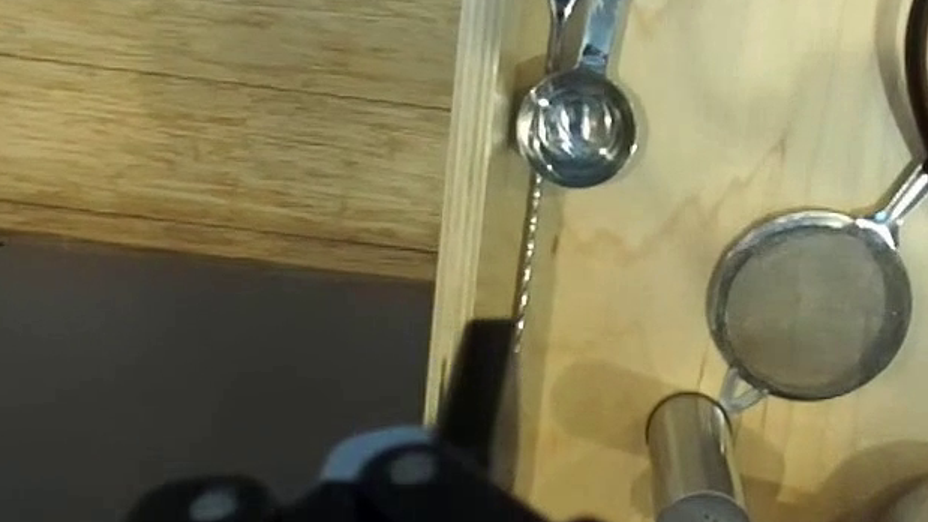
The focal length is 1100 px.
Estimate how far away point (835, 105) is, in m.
0.399
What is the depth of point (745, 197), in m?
0.408
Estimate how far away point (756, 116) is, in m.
0.401
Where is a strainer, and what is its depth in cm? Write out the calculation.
Position in the image: (811, 297)
Edge pixels: (796, 211), (862, 385)
Size in pixels = sqrt((862 - 796)^2 + (385 - 211)^2) = 186 px
Actual size ≈ 7.3 cm
Distance from the camera = focal length * actual size / size in pixels = 1100 * 7.3 / 186 = 43.2 cm
